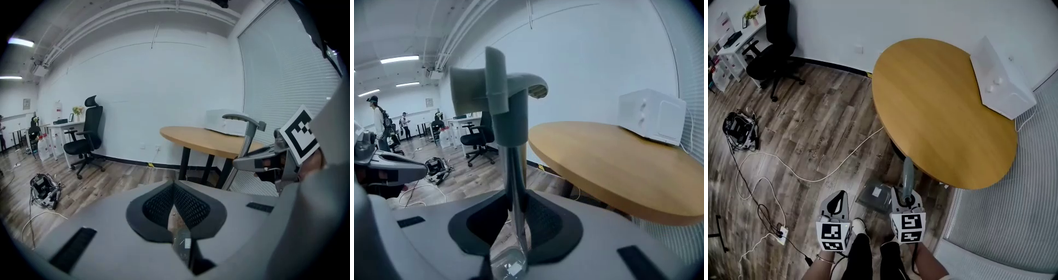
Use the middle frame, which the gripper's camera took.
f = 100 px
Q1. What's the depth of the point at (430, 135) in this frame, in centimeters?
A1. 297.1 centimeters

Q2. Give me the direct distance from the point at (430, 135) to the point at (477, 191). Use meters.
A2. 4.181 meters

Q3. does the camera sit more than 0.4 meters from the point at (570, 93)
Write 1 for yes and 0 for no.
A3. 1

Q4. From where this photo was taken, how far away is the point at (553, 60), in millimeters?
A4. 870 millimeters

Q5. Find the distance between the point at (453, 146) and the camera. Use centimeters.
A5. 227.0 centimeters

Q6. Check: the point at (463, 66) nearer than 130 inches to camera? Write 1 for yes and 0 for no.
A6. 1

